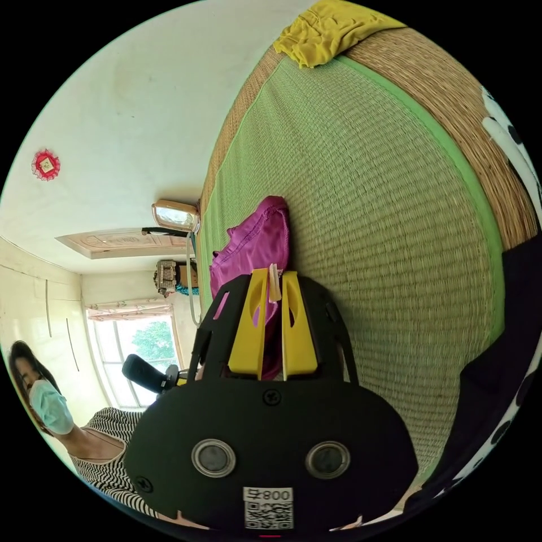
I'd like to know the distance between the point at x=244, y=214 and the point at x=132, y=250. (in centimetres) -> 251
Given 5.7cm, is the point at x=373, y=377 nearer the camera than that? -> No.
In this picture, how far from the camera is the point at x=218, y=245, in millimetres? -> 535
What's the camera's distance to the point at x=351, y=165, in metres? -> 0.10
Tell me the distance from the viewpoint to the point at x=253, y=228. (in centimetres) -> 23
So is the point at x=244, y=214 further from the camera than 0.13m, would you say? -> Yes.
